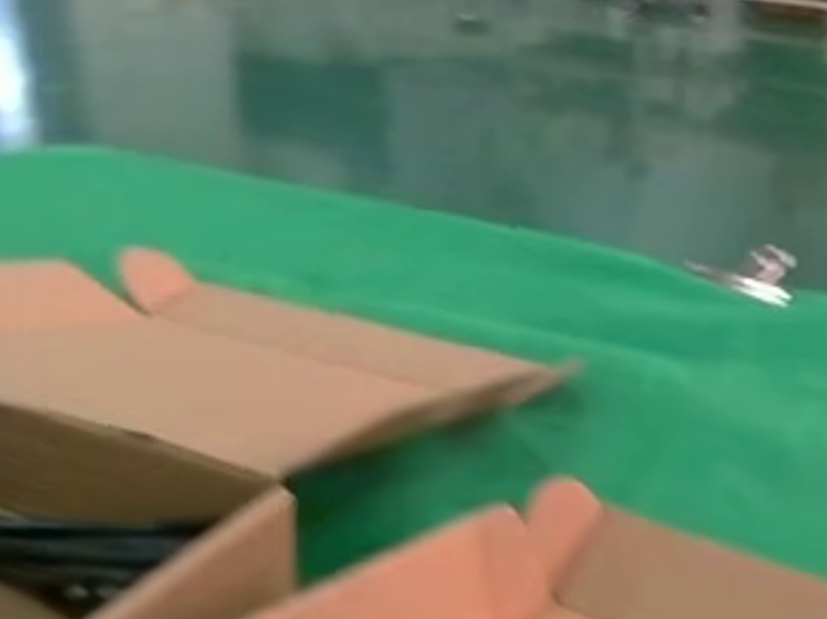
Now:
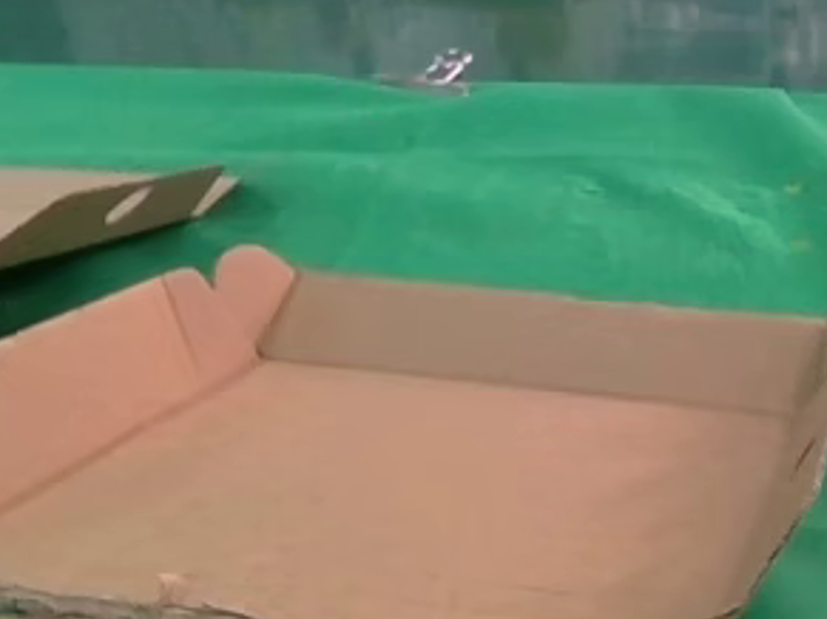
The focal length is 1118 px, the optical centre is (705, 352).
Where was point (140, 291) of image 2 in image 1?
[456, 532]
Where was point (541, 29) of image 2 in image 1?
[813, 174]
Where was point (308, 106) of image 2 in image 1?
[625, 290]
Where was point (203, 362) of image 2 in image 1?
[502, 608]
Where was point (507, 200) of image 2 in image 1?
[822, 445]
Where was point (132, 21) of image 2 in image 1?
[445, 115]
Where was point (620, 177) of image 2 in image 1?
out of view
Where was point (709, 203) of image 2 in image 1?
out of view
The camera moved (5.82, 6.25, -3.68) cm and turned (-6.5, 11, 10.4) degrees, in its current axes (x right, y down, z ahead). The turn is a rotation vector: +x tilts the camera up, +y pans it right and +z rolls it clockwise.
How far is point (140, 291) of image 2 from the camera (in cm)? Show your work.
In image 1: (456, 532)
Lens distortion: small
With the camera's turn undone = (456, 532) rotated by (6.5, -11, -10.4) degrees = (252, 475)
Parallax in y = 475 - 291 = 184 px
Pixels from centre = 475 - 352 = 123 px
Depth = (focal length × move down - pixels from centre × move ahead) / parallax = (1118 × 6.25 - 123 × (-3.68)) / 184 = (6987.5 - (-452.64)) / 184 = 7440.14 / 184 = 40.4 cm
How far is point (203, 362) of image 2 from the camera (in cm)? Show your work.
In image 1: (502, 608)
Lens distortion: small
With the camera's turn undone = (502, 608) rotated by (6.5, -11, -10.4) degrees = (318, 540)
Parallax in y = 540 - 362 = 178 px
Pixels from centre = 540 - 352 = 188 px
Depth = (focal length × move down - pixels from centre × move ahead) / parallax = (1118 × 6.25 - 188 × (-3.68)) / 178 = (6987.5 - (-691.84)) / 178 = 7679.34 / 178 = 43.1 cm
